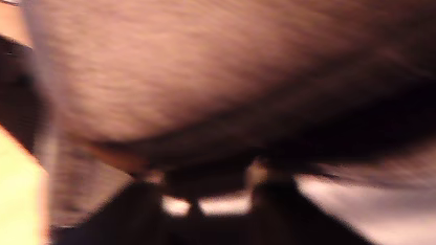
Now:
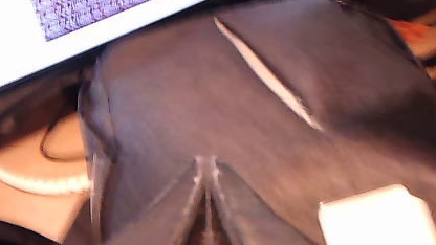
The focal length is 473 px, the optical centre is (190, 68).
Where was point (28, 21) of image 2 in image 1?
out of view
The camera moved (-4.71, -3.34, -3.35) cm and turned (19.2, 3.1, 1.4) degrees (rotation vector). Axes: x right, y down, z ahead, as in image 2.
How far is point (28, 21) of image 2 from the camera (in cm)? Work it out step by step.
Same point in image 1: out of view, so can't triangulate
Depth ~ 48.3 cm
